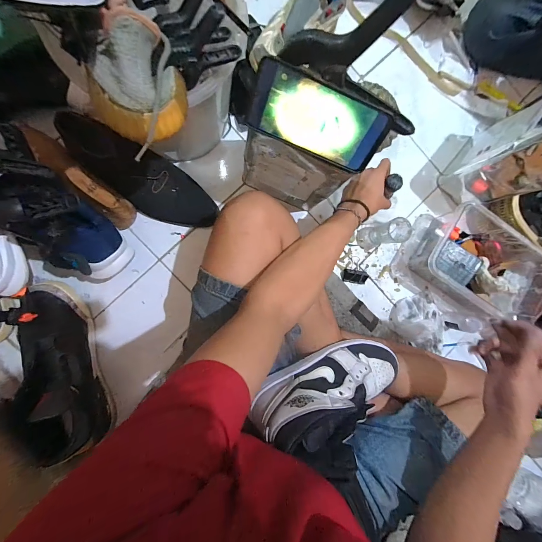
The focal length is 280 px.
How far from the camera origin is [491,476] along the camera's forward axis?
38.4 centimetres

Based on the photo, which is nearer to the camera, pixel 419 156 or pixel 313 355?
pixel 313 355

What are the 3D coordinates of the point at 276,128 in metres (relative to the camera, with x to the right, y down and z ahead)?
(0.006, -0.179, 0.351)

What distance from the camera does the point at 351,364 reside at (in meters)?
0.44

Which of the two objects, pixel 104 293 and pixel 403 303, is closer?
pixel 104 293

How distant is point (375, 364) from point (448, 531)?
0.24 m

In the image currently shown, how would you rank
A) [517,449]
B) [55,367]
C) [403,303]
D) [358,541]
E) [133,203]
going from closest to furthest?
[358,541]
[517,449]
[55,367]
[133,203]
[403,303]

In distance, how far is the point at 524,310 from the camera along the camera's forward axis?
0.60 metres

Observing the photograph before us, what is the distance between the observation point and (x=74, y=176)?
0.46m

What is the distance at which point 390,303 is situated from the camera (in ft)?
2.09

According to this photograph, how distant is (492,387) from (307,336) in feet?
0.91

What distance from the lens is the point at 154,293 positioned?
1.841ft

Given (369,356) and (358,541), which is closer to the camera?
(358,541)

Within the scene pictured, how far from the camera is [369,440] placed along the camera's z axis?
0.48m

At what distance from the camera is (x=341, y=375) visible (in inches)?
16.55

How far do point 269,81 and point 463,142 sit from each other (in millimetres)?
576

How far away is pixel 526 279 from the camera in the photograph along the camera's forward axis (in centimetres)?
60.8

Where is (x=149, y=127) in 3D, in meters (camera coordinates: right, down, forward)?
(-0.131, -0.155, 0.302)

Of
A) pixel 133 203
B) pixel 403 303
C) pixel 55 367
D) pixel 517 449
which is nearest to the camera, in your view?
pixel 517 449

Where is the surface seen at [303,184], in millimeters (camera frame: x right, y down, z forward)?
(58, -154, 498)

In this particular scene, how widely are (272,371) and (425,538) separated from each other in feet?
1.05

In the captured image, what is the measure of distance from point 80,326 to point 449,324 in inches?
29.97

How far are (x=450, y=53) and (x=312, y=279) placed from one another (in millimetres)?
695
